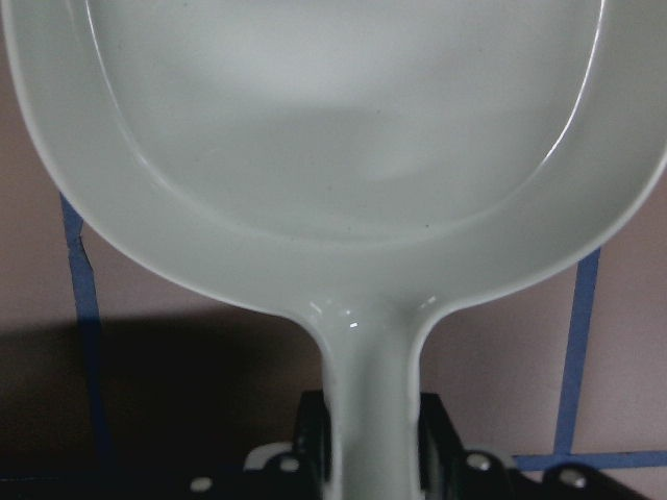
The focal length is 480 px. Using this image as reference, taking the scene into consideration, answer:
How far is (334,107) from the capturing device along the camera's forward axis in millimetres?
189

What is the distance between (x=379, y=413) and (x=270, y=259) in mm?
69

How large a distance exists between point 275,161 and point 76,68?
0.248 ft

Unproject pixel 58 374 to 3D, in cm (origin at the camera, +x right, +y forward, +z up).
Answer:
(-13.6, 23.7, -6.1)

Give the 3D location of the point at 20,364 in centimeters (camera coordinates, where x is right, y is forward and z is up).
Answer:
(-15.3, 23.5, -5.6)

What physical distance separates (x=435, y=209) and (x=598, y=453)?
17.5cm

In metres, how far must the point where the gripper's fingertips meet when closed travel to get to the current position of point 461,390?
0.104

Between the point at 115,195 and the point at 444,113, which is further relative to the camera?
the point at 444,113

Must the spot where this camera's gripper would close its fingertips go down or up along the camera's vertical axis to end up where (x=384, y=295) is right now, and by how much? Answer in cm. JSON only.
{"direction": "up", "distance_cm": 4.3}

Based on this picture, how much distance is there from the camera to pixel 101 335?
23.3cm

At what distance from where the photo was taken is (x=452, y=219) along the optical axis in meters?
0.194

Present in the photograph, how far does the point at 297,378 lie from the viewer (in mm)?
243

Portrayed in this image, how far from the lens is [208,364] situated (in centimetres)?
23.9

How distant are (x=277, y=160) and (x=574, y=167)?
0.112 metres

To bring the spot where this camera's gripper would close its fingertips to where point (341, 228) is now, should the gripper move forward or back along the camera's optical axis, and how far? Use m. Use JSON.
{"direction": "forward", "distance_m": 0.037}

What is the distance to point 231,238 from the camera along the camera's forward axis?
7.38 inches

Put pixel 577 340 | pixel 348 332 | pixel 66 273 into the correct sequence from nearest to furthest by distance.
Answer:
1. pixel 348 332
2. pixel 66 273
3. pixel 577 340

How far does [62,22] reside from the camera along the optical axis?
16.2 centimetres

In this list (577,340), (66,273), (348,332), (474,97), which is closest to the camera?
(348,332)

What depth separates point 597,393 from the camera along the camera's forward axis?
25.2 centimetres

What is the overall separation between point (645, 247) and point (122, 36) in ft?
0.810

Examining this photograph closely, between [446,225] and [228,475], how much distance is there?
0.124 m

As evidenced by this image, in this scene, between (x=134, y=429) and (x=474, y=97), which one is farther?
(x=134, y=429)

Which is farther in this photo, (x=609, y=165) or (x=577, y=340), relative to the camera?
(x=577, y=340)

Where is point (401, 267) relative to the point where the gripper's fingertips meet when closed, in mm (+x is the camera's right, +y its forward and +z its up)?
(12, 17, 51)

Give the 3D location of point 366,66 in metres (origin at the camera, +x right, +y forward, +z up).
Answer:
(0.012, 0.184, 0.070)

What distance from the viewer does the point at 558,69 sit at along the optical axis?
185 mm
